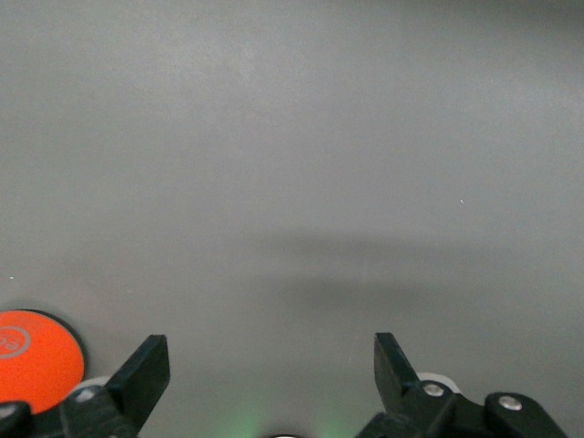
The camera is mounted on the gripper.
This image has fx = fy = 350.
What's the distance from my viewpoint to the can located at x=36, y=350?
about 0.521 meters
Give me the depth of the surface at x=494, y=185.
about 0.552 meters
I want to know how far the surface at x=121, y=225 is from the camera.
about 0.545 meters
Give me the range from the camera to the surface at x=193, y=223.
about 0.548 meters
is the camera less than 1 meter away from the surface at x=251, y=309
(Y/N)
Y
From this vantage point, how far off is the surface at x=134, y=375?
about 0.119 meters
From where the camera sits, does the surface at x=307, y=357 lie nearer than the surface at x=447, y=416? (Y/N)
N
